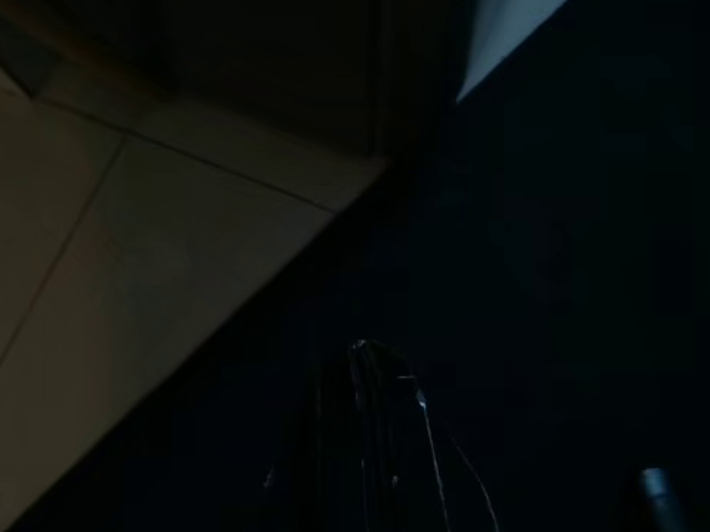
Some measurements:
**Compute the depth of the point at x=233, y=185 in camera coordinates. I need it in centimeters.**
76.6 cm

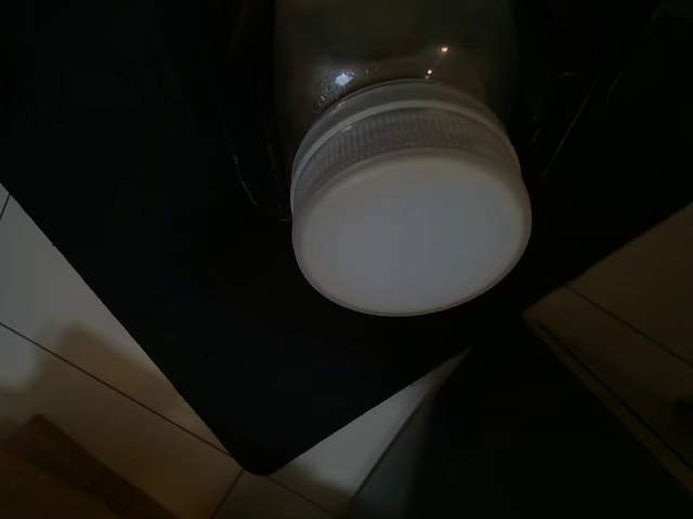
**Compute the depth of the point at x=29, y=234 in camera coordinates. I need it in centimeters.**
72.8 cm

